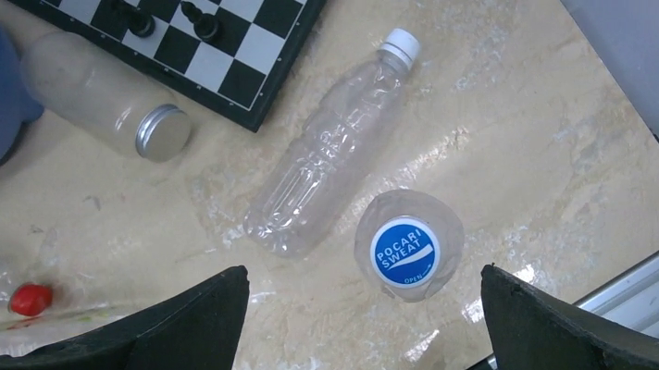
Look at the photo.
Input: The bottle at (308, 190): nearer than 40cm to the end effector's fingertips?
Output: Yes
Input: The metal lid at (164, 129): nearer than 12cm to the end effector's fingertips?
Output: No
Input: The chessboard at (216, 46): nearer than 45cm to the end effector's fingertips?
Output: Yes
